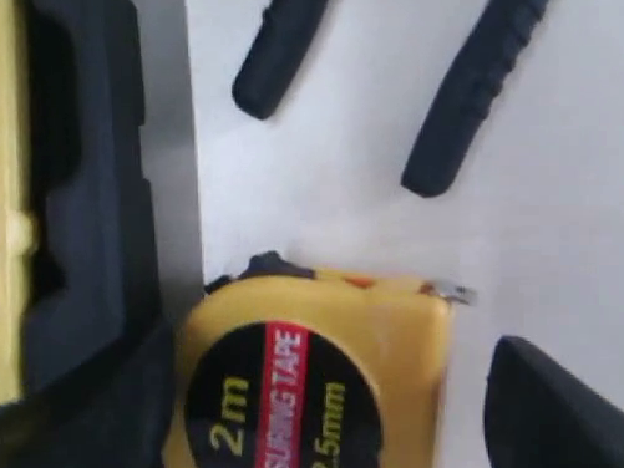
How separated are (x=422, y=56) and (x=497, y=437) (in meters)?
0.079

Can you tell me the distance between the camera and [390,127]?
135 mm

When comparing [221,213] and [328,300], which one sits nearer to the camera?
[328,300]

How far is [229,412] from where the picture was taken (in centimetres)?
12.1

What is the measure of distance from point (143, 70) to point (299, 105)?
0.120 feet

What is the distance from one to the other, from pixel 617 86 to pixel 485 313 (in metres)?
0.056

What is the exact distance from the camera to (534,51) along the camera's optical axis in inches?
5.17

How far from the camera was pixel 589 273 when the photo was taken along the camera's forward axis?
0.133 m

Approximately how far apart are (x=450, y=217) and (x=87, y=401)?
0.275ft

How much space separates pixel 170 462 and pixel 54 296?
0.130ft

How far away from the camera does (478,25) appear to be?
12.3 cm

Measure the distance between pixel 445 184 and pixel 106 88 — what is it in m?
0.071

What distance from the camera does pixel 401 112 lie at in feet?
0.443

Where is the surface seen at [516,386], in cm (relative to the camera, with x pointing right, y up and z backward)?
(3.5, -2.6, -10.5)

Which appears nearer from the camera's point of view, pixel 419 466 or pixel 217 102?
pixel 419 466

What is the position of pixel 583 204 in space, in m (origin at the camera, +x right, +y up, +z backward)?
(0.059, 0.006, -0.132)

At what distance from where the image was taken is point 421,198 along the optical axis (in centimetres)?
13.6

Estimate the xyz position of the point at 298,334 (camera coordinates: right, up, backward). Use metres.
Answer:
(-0.003, -0.019, -0.119)

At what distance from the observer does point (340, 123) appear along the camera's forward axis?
0.448ft

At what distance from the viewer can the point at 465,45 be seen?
0.406 ft
